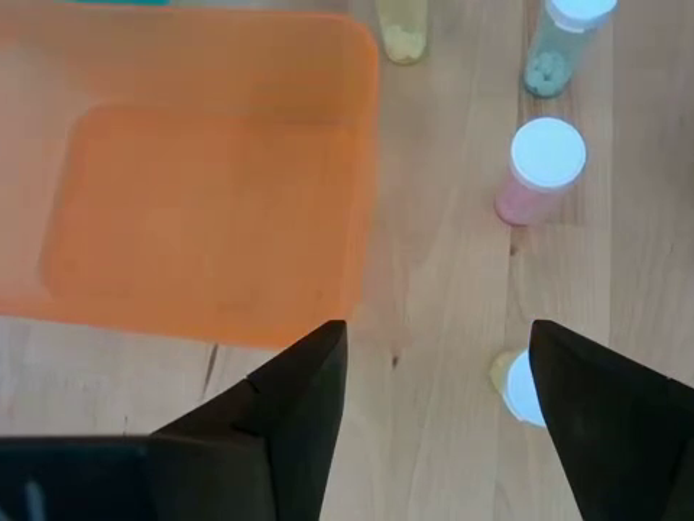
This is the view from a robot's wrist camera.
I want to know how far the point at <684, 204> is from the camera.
The range from the camera to the point at <684, 204> is 20.9 cm.
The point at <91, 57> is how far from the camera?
The distance from the camera to the point at <91, 57> comes out to 23.6 cm.
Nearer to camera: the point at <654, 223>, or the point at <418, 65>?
The nearer to the camera, of the point at <654, 223> and the point at <418, 65>, is the point at <654, 223>.
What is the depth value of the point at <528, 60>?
Seen from the camera, the point at <528, 60> lies at a depth of 22.3 cm.
